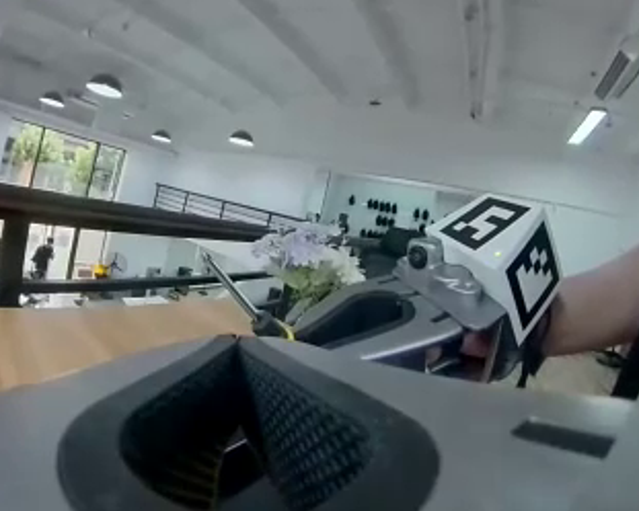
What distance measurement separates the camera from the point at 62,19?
2669 mm

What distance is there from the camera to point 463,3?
2373mm

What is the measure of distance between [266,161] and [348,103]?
2165 millimetres

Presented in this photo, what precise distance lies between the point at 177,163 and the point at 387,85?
464.8 cm

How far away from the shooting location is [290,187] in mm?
6716

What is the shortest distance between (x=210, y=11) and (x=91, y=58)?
2721mm

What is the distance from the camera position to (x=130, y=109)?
5120mm

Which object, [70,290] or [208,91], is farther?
[208,91]

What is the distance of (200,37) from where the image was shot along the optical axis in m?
3.736

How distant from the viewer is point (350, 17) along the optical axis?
10.589ft

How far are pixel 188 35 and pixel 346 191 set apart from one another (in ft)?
15.148

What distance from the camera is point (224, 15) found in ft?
10.650

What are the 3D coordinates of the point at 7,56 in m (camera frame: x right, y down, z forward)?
(-5.619, -3.464, 3.022)

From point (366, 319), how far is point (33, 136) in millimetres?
6857

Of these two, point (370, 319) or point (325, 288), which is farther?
point (325, 288)

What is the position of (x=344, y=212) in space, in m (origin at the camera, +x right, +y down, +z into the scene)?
(0.571, -0.959, 7.104)

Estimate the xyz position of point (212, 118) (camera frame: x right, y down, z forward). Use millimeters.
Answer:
(-2297, -3031, 6090)

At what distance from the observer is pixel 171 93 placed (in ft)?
17.490

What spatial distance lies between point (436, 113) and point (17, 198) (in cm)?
610.7

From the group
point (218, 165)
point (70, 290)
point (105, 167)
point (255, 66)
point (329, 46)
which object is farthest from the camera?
point (218, 165)

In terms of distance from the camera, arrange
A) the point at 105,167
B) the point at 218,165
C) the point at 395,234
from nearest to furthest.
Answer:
the point at 395,234 → the point at 105,167 → the point at 218,165

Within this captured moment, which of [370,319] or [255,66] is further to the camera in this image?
[255,66]

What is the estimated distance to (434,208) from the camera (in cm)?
659.9
